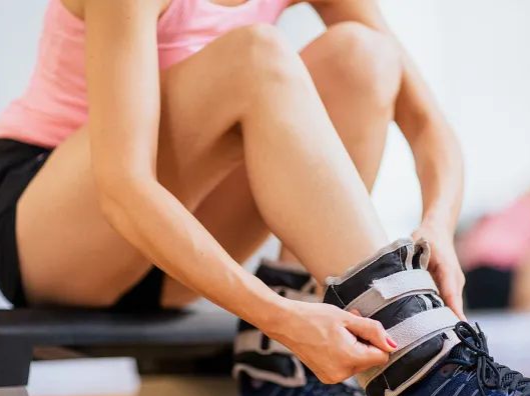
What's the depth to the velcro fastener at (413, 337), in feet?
about 5.1 ft
